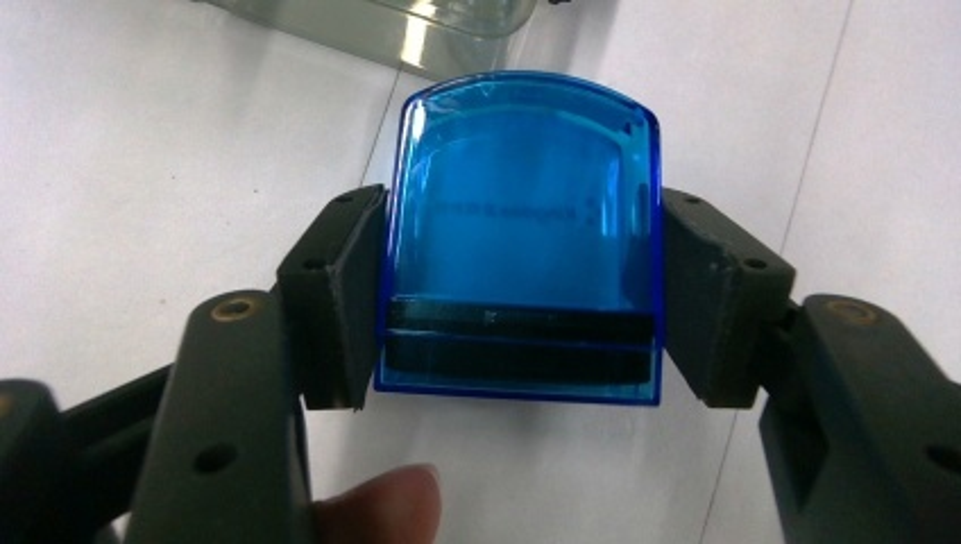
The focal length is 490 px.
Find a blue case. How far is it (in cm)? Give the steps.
Location: (522, 304)
Edge pixels: (516, 398), (536, 72)
Apparent size = √((536 − 516)² + (398 − 72)²) = 327 px
Actual size ≈ 5.5 cm
Depth = focal length × actual size ÷ apparent size = 490 × 5.5 ÷ 327 = 8.2 cm
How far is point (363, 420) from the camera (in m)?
0.11
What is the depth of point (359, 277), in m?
0.07
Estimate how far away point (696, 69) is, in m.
0.11
